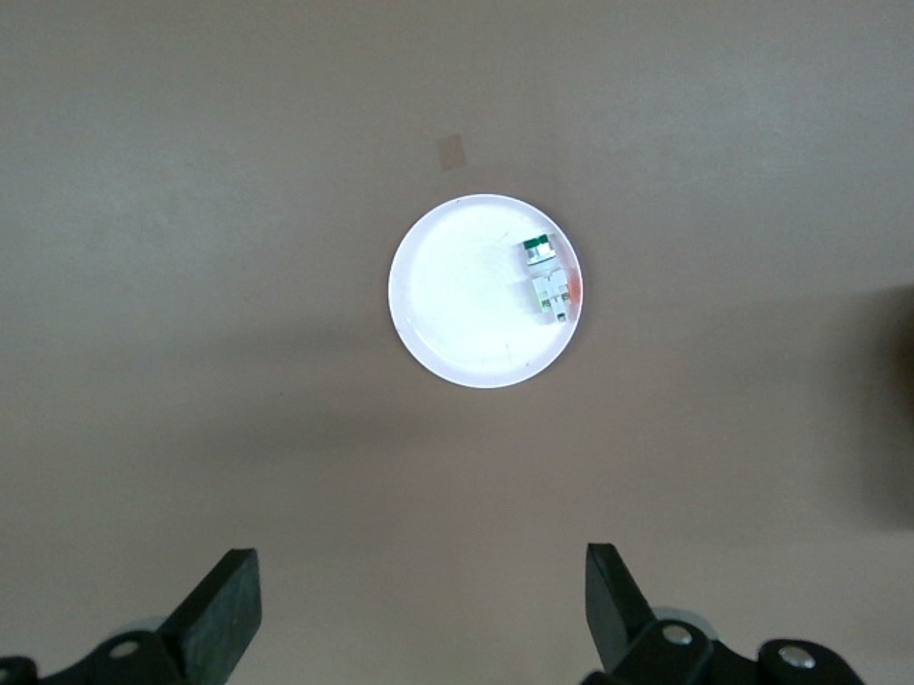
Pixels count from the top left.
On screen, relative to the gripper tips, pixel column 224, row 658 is lower.
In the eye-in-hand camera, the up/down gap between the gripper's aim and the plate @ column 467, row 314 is 2.4 inches up.
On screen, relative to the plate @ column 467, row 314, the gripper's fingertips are lower.
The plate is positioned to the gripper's right.
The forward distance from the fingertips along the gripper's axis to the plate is 15.1 inches.
